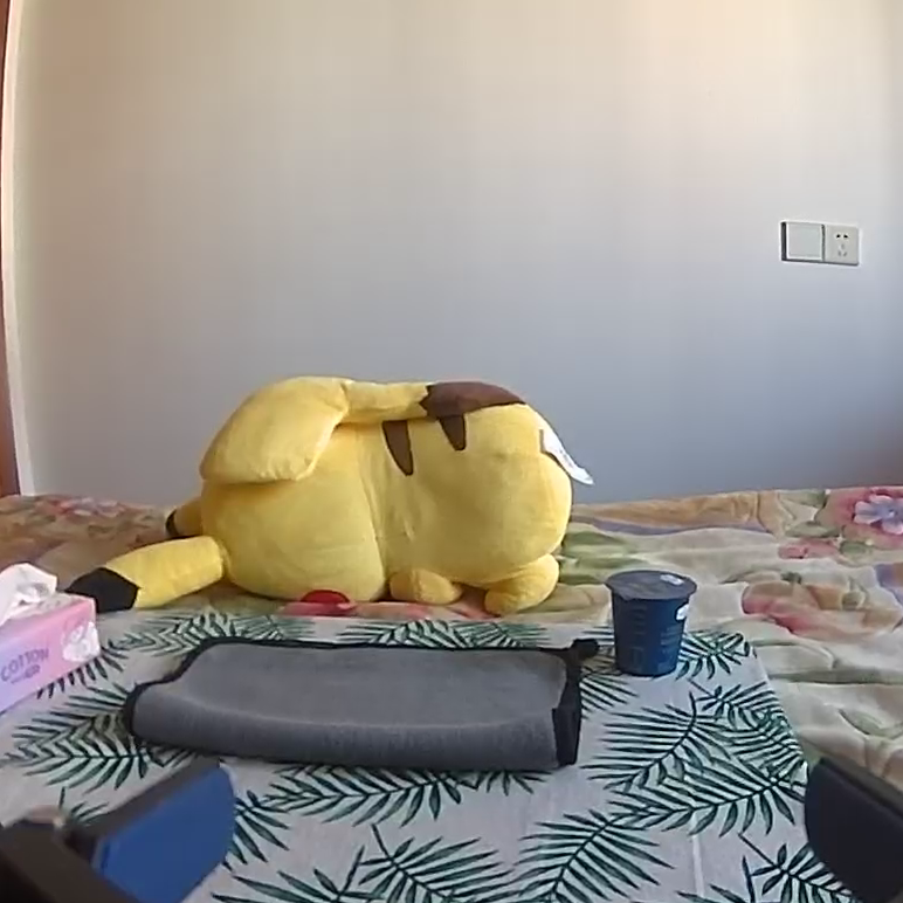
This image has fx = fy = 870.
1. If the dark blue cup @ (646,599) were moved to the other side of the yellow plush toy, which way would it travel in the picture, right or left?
left
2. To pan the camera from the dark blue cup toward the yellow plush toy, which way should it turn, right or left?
left
